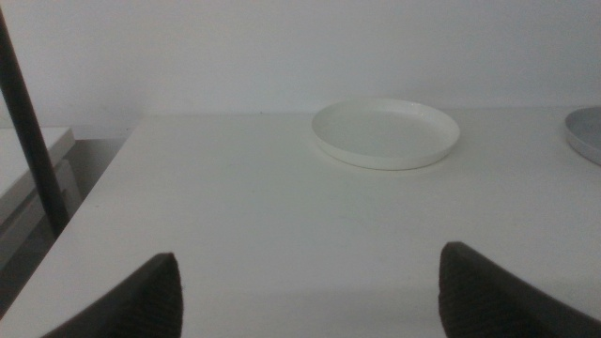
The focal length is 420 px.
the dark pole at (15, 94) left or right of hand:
Left.
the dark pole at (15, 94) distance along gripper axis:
0.28 m.
